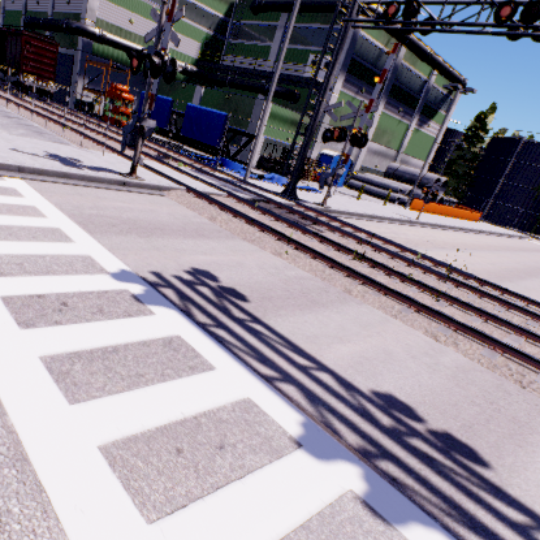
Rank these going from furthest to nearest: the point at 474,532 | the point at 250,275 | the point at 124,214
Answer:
the point at 124,214 → the point at 250,275 → the point at 474,532

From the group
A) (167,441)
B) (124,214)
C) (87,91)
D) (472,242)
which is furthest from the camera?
(87,91)

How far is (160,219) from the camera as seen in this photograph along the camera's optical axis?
11.0 m

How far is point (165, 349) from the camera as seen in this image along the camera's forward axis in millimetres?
5022

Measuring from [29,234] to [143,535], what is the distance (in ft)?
20.1

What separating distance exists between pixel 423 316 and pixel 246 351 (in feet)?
17.5

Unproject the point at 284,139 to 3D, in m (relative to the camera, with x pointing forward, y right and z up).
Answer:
(37.85, 0.98, 11.19)

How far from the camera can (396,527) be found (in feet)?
11.8

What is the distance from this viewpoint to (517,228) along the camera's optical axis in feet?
228

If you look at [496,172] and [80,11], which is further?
[496,172]

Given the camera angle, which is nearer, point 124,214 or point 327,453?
point 327,453

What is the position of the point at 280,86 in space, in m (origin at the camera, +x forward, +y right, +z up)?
(40.97, 0.66, 16.98)

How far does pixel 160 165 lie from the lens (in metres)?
18.9

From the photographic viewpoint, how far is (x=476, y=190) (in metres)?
74.5

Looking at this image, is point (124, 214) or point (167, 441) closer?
point (167, 441)

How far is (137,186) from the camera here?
13.5 m

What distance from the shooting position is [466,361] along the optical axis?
26.7 feet

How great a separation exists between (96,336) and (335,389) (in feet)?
10.2

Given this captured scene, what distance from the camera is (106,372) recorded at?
418 centimetres

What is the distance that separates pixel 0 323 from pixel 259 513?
11.4 ft

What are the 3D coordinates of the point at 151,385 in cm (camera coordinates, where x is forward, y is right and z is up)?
(425, -128, -125)

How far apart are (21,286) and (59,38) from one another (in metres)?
45.6

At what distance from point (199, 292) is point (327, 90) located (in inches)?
645
